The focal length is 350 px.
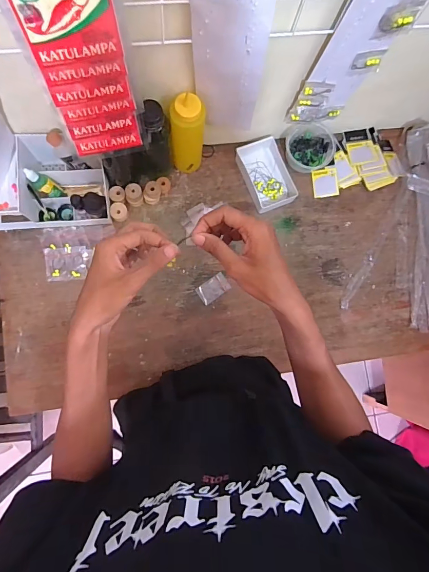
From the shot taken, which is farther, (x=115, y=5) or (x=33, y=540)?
(x=115, y=5)

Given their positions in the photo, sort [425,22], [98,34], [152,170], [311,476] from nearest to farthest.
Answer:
1. [311,476]
2. [98,34]
3. [425,22]
4. [152,170]

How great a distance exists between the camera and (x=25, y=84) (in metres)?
0.604

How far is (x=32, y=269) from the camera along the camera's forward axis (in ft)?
2.267

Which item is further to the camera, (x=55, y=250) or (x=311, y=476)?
(x=55, y=250)

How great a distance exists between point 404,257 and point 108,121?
0.630 m

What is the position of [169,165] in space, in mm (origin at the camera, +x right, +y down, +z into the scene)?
(-90, -236, 698)

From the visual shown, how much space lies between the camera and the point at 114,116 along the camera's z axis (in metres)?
0.515

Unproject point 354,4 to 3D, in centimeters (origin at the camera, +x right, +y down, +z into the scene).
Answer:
(17.1, -34.4, 43.7)

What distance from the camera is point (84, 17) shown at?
37.8 centimetres

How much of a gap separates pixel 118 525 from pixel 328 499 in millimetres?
178

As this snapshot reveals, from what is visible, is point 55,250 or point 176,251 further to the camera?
point 55,250

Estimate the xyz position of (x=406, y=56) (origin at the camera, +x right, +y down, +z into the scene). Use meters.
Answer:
(0.296, -0.354, 0.552)

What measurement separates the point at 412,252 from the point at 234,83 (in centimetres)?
49.9

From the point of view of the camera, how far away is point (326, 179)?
75.5 centimetres

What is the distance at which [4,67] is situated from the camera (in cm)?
55.9

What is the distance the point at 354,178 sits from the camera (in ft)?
2.470

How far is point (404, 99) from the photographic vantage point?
68.6 centimetres

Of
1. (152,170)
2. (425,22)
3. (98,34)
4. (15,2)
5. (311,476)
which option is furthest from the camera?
(152,170)

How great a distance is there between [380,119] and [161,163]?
0.477 metres

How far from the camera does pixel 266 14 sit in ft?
1.378

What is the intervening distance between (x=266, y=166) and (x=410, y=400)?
87.3cm

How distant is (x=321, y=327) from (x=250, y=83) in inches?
18.41
